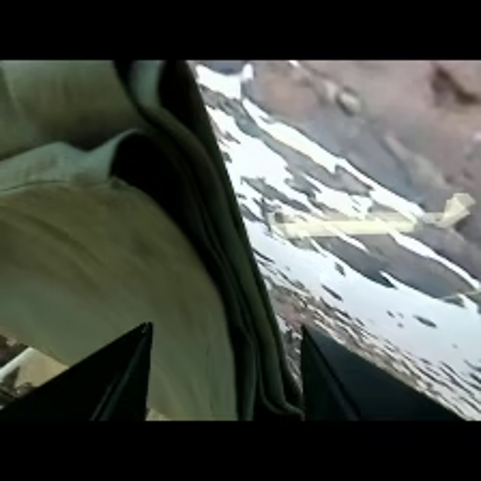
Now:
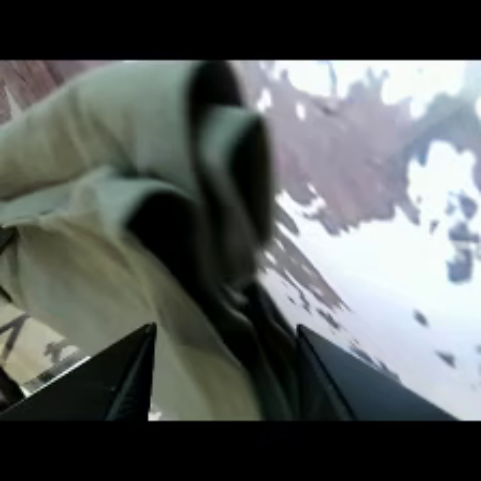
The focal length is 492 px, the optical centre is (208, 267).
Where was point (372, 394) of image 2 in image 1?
on the gripper
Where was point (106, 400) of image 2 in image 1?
on the gripper
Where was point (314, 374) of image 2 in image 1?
on the gripper
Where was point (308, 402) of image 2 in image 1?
on the gripper
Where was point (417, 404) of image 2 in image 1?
on the gripper
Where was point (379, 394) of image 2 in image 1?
on the gripper
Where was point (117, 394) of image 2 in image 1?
on the gripper
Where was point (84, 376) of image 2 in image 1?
on the gripper
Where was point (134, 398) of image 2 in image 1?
on the gripper
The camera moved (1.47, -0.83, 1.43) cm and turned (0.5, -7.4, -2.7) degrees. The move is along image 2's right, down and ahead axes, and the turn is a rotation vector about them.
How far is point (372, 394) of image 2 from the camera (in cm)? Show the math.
Same point in image 1: it moves with the camera, so can't triangulate
Estimated depth ~ 11.5 cm
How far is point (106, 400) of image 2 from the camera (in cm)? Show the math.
Same point in image 1: it moves with the camera, so can't triangulate
Estimated depth ~ 11.4 cm
